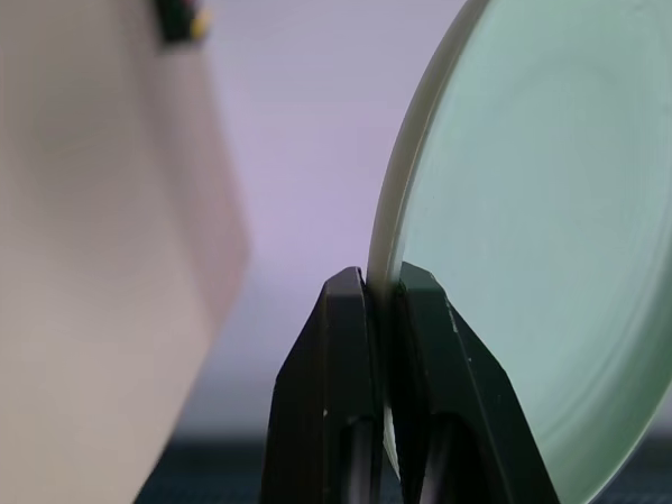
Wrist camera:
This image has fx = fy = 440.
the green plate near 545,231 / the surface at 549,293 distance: 2.5 cm
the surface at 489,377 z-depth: 6.7 cm
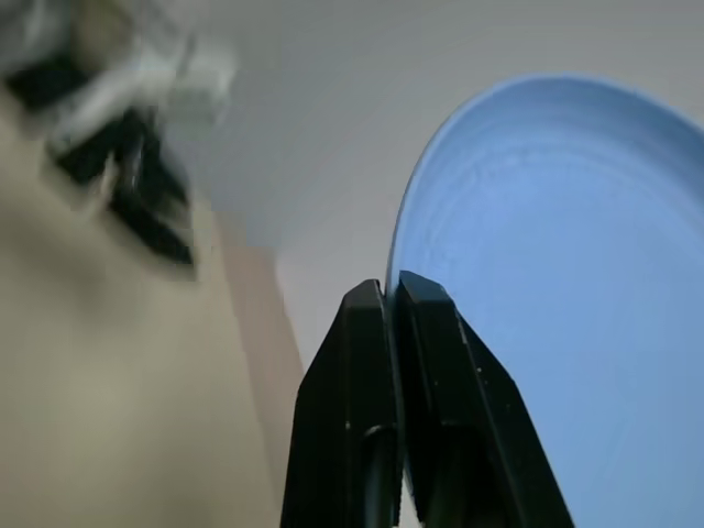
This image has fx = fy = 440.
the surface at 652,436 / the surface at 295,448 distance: 11.7 cm
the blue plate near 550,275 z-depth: 13.5 cm
